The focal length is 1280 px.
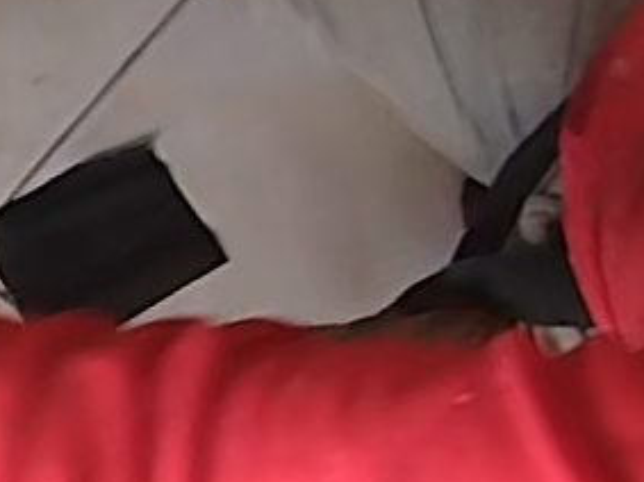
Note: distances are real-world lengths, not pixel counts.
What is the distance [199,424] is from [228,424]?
1.6cm

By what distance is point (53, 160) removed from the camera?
87.3 centimetres

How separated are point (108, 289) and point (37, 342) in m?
0.501

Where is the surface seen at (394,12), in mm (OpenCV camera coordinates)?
(33, -110, 639)

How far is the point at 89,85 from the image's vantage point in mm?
900

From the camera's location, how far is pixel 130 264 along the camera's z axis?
33.83 inches

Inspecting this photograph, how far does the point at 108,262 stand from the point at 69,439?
1.747ft

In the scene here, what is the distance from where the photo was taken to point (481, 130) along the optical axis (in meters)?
0.652

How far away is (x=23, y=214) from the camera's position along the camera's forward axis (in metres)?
0.854

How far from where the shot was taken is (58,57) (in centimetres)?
90.8

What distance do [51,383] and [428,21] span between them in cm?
35.3

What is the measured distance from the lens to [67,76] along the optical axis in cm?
90.1

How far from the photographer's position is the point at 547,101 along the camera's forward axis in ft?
2.079

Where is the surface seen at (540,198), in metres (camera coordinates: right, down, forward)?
(0.092, -0.018, 0.584)

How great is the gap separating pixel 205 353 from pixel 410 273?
592 millimetres

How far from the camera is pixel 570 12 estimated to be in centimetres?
62.4

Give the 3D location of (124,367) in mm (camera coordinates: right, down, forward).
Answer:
(-54, 35, 346)
